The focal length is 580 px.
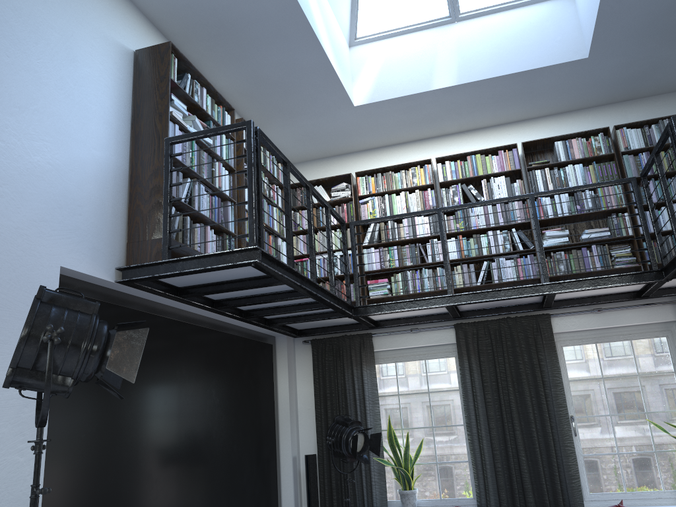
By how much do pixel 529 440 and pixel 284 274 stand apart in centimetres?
323

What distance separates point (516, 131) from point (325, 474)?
4.16 meters

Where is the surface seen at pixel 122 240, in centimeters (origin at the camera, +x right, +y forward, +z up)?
(-137, 372, -7)

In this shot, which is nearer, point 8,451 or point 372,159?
point 8,451

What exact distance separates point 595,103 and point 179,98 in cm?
436

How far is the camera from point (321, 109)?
19.4 ft

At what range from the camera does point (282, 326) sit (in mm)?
6043

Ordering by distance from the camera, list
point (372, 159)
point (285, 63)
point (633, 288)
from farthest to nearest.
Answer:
point (372, 159) → point (633, 288) → point (285, 63)

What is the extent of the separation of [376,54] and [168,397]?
3.87m

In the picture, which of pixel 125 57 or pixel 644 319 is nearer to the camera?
pixel 125 57

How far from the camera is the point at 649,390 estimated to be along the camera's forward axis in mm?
5524

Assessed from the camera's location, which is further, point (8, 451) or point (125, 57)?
point (125, 57)

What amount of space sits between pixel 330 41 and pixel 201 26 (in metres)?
1.22

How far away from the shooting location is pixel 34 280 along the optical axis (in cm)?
296

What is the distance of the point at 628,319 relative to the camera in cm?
562

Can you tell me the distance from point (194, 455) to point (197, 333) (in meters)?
0.92

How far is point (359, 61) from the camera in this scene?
6040 millimetres

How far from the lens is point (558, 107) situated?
6.22m

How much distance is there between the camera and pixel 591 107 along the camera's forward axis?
629 centimetres

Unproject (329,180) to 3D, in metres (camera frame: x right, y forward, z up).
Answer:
(-0.09, 6.69, 0.57)

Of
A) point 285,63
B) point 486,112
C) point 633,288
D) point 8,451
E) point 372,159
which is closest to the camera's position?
point 8,451

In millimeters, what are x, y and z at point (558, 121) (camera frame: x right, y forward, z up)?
(2390, 6350, 1182)

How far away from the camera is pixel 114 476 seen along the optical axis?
137 inches
